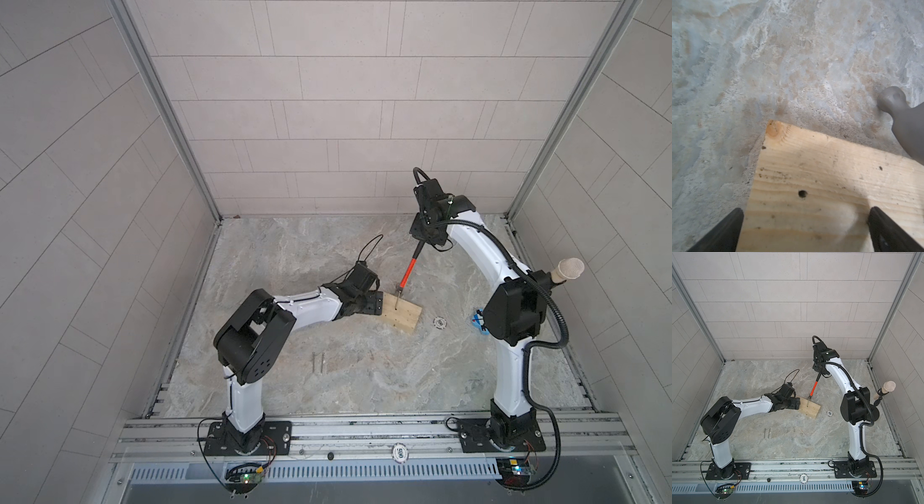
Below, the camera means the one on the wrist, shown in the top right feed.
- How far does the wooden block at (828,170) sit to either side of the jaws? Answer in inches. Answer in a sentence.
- With respect to the gripper tips, the lateral displacement of the wooden block at (828,170) is 0.6 in to the right.
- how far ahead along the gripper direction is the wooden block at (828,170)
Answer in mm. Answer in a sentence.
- Only counting the approach direction, the wooden block at (828,170) is forward of the fingertip plane by 9 mm.
